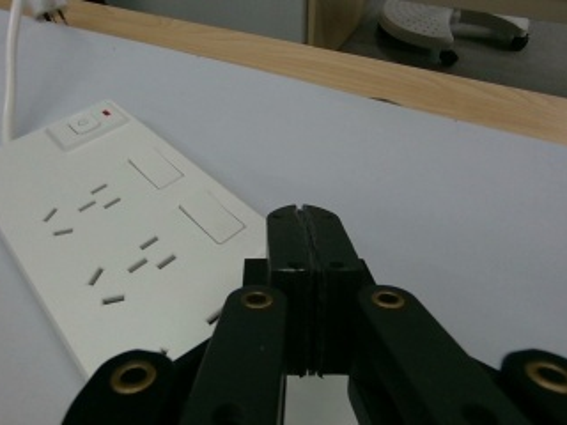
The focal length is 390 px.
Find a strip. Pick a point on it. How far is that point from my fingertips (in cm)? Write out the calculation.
Where the fingertips would meet: at (295, 241), depth ≈ 11.2 cm
Strip: at (110, 239), depth ≈ 15.6 cm
Ahead = object depth - fingertip depth = 15.6 - 11.2 = 4.4 cm
Right of the fingertips ≈ -7.1 cm
Down from the fingertips ≈ 0.3 cm
Distance = √(ahead² + right² + down²) = √(4.4² + (-7.1)² + 0.3²) = 8.4 cm
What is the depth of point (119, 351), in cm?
12.5
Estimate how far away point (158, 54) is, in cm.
31.8
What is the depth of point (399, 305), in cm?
7.0
